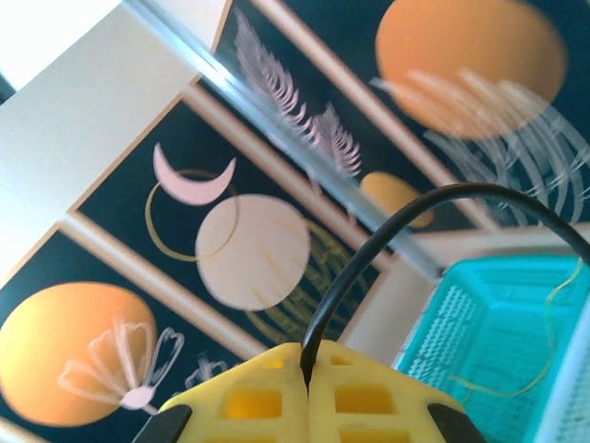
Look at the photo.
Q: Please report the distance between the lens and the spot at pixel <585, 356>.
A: 45.7 centimeters.
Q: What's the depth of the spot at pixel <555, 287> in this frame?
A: 58.3 centimeters.
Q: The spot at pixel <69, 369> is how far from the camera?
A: 68.8 centimeters.
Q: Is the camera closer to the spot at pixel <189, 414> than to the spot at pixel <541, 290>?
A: Yes.
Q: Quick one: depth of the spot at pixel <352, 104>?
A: 65.2 centimeters.
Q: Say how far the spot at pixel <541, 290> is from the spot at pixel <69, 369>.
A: 84.0 centimeters.
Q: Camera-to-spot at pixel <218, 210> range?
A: 80.8 centimeters.
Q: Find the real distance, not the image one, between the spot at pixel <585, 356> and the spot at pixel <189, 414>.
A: 56.1 centimeters.
